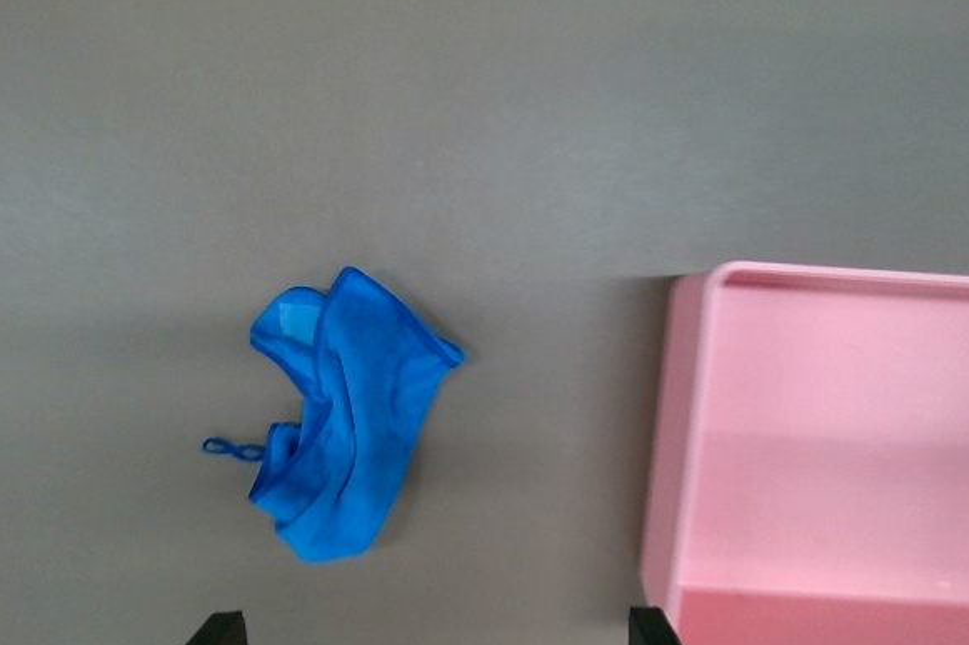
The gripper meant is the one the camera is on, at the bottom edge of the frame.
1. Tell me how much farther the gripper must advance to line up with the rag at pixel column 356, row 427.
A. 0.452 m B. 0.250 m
B
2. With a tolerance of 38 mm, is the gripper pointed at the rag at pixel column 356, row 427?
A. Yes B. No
B
